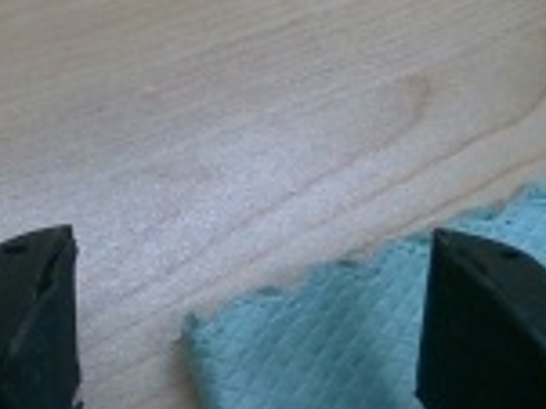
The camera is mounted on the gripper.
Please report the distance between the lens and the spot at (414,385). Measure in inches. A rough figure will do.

4

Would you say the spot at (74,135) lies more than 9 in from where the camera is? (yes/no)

No.

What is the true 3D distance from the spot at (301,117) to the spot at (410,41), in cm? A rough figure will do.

3

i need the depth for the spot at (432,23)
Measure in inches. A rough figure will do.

6

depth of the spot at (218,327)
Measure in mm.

104

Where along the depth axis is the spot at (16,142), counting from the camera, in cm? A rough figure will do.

12

